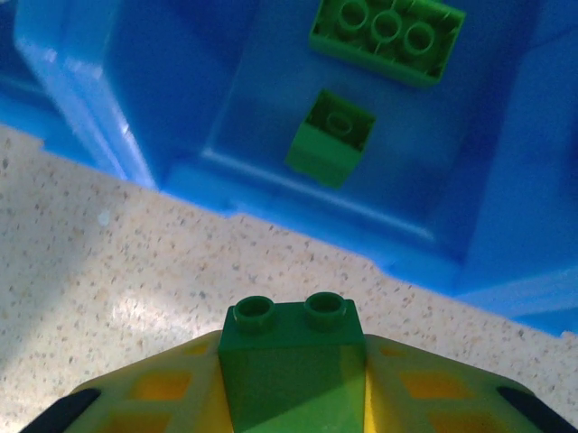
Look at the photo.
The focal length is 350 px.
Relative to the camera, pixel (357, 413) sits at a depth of 3.2 inches.
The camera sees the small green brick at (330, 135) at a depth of 6.4 inches.
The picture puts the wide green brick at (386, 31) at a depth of 6.4 inches.
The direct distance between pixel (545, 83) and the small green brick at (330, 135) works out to 3.5 inches.
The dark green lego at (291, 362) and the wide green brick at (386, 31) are 6.0 inches apart.
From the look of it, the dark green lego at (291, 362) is 3.0 inches from the camera.
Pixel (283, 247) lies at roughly 8.0 inches from the camera.
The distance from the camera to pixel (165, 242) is 8.1 inches.
